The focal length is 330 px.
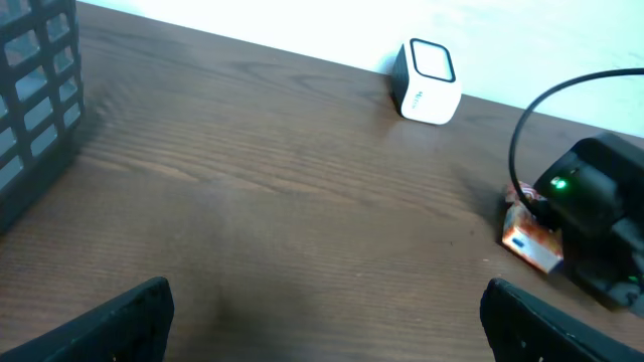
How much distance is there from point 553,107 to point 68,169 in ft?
2.682

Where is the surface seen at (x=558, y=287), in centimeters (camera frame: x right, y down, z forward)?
(24.0, 10.8, 33.1)

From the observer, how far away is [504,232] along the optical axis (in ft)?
1.175

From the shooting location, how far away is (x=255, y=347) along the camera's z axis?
21.6 cm

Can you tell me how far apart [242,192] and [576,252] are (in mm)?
341

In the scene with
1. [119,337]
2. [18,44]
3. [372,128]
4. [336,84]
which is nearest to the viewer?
[119,337]

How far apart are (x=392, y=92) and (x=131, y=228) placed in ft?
1.506

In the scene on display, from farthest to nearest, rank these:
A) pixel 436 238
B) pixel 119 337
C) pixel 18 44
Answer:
pixel 436 238 → pixel 18 44 → pixel 119 337

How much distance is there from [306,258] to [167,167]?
15.8cm

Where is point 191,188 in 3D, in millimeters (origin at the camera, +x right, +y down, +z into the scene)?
(-121, 6, 298)

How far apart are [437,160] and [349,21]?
287 millimetres

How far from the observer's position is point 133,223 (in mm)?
257

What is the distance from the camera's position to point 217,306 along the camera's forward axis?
0.749 ft

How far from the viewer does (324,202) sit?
33.1cm

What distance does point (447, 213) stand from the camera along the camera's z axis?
36.8cm

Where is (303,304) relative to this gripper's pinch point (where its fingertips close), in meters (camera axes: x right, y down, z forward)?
(-0.015, 0.059, 0.152)

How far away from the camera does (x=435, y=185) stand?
0.403 m

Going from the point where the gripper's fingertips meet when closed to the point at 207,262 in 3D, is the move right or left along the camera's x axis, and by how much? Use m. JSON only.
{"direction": "left", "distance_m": 0.089}

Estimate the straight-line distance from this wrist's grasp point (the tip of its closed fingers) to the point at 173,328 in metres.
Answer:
0.163

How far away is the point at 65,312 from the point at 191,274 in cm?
7.5

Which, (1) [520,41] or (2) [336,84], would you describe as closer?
(2) [336,84]

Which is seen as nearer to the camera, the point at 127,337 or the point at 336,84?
the point at 127,337

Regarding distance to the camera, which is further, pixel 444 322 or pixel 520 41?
pixel 520 41

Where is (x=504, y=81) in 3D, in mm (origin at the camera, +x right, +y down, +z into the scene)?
(352, -196, 634)

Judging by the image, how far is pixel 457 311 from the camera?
27.8 cm

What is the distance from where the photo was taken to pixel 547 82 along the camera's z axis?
638mm

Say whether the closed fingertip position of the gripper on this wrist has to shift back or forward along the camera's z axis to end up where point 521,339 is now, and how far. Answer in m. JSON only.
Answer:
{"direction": "back", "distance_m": 0.018}
